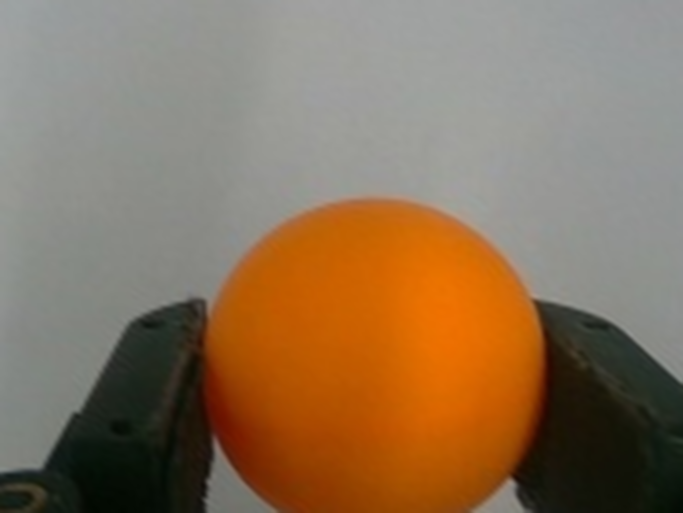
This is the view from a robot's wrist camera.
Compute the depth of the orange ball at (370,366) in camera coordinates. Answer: Approximately 7 centimetres
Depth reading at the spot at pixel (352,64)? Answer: Approximately 22 centimetres
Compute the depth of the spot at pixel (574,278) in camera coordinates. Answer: Approximately 21 centimetres
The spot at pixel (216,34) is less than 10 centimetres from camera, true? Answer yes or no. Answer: No
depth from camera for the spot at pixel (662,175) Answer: Approximately 21 centimetres
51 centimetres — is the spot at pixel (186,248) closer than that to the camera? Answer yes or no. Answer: Yes
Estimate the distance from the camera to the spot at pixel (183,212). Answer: Approximately 22 centimetres
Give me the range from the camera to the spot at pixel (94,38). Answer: Approximately 23 centimetres
